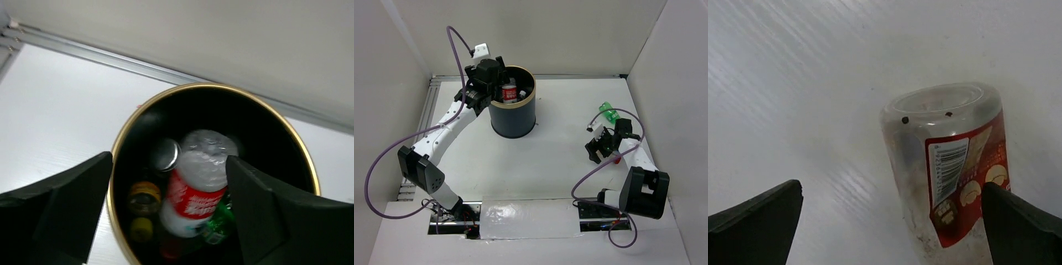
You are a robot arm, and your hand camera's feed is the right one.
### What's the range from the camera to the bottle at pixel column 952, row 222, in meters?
0.139 meters

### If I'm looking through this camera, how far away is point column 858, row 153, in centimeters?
18.3 centimeters

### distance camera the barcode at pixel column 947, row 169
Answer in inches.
5.0 inches

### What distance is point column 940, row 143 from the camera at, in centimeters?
12.3 centimeters

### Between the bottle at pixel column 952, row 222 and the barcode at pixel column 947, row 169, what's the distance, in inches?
1.1 inches

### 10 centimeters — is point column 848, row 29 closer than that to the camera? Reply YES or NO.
NO

